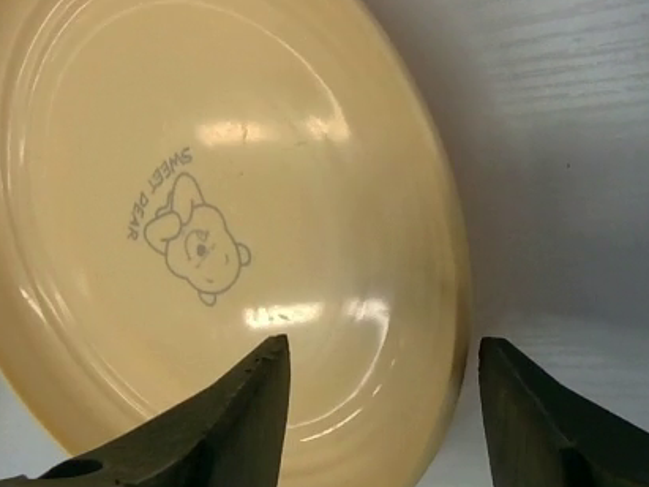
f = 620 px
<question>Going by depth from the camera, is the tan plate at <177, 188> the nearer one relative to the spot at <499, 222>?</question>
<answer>no</answer>
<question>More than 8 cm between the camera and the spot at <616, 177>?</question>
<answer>yes</answer>
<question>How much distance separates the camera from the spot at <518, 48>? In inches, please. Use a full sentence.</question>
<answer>The spot at <518, 48> sits 5.5 in from the camera.</answer>
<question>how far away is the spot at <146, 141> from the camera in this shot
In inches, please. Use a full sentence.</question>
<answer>Seen from the camera, the spot at <146, 141> lies at a depth of 7.9 in.</answer>
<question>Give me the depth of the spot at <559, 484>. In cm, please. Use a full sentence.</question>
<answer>Measured from the camera, the spot at <559, 484> is 7.6 cm away.</answer>
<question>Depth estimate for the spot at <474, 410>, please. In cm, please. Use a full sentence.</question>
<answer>Relative to the camera, the spot at <474, 410> sits at a depth of 17.4 cm.</answer>
